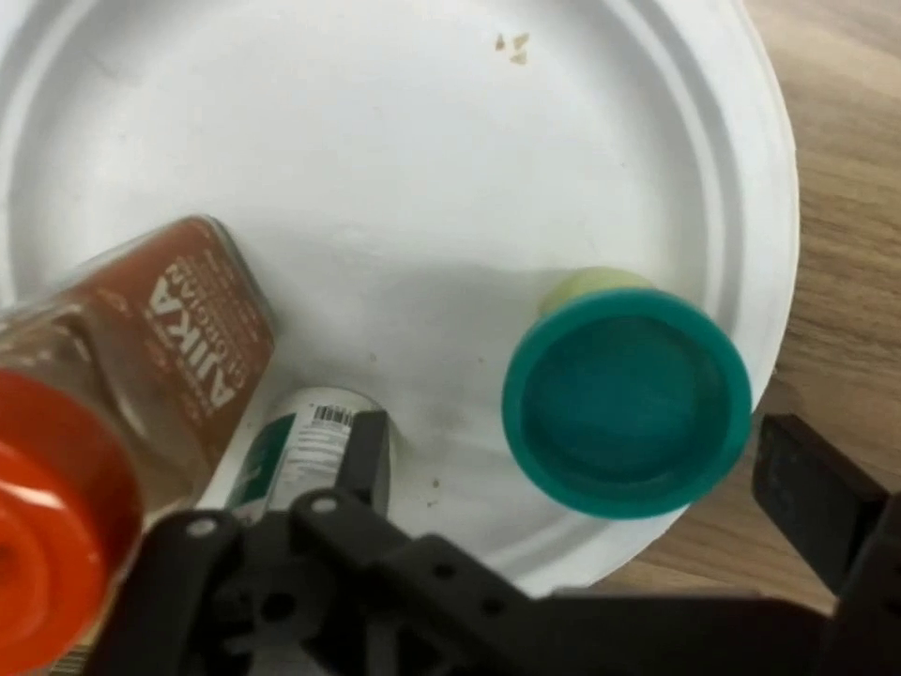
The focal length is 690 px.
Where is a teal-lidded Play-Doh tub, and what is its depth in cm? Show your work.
Pixel: (629, 405)
Endpoints: (521, 339), (730, 469)
Size in the image = sqrt((730 - 521)^2 + (469 - 339)^2) = 246 px
Actual size: about 5.3 cm
Distance from the camera = focal length * actual size / size in the image = 690 * 5.3 / 246 = 14.9 cm
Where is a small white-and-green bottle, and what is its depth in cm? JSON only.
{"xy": [298, 451], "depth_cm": 16.0}
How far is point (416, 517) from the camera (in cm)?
21.4
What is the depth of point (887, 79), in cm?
17.5
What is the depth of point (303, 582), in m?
0.113
